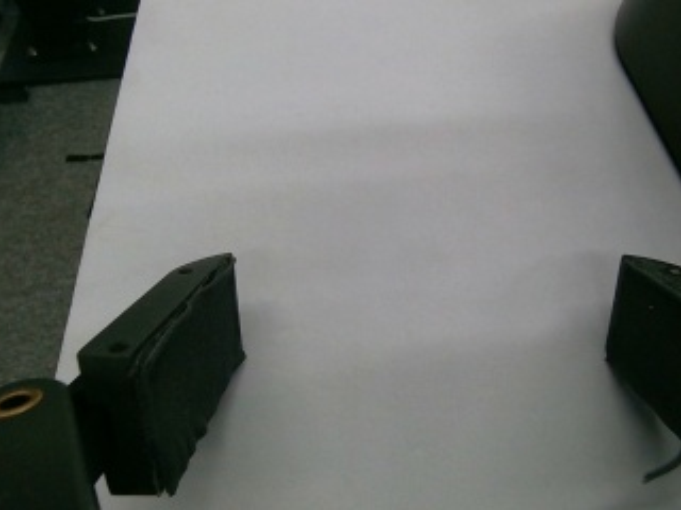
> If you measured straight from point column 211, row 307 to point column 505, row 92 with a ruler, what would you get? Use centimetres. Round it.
16 cm
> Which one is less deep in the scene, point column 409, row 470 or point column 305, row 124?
Point column 409, row 470
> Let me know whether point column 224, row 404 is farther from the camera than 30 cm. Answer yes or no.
No
